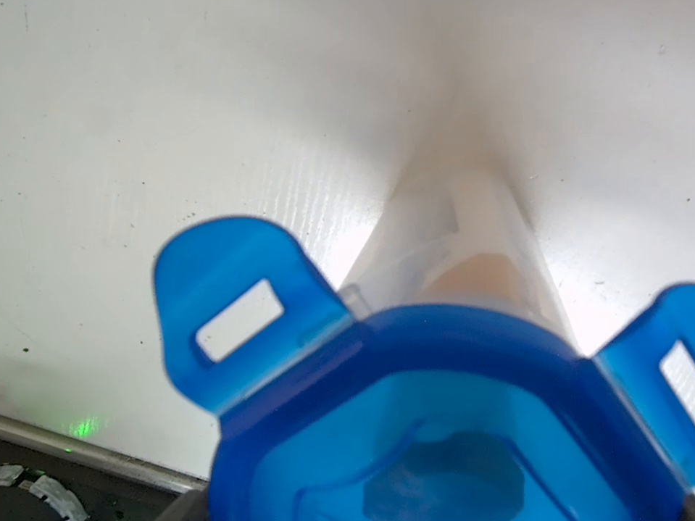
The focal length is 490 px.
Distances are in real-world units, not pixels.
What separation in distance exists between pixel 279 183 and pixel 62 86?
100mm

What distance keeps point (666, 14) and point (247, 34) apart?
166mm

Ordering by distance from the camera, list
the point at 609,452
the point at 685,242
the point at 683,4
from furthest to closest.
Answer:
the point at 685,242, the point at 683,4, the point at 609,452

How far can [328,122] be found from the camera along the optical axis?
0.696 ft

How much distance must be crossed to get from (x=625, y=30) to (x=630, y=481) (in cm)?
16.5

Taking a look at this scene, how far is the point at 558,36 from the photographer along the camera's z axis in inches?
6.91

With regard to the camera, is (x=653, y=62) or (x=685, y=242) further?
(x=685, y=242)

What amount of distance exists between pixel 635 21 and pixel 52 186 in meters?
0.27

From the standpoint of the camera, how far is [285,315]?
0.277 feet

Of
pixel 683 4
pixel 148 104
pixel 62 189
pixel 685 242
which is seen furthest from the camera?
pixel 62 189

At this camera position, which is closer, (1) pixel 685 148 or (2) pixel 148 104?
(1) pixel 685 148

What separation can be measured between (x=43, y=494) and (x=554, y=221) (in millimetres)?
308

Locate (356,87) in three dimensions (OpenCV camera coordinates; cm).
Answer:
(0.5, -6.8, 20.3)

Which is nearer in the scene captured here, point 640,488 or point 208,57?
point 640,488

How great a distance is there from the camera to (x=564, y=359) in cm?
6.9

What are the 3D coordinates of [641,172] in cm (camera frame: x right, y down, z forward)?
(12.5, -3.5, 18.5)

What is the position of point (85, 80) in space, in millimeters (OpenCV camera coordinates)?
(-109, -73, 233)

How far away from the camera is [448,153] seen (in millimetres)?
203

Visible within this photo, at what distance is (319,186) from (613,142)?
0.13 meters

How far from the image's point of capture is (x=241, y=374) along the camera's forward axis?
0.09 m

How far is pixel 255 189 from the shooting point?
9.15 inches

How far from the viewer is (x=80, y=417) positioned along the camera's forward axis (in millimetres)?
312

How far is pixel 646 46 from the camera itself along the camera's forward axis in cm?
16.8
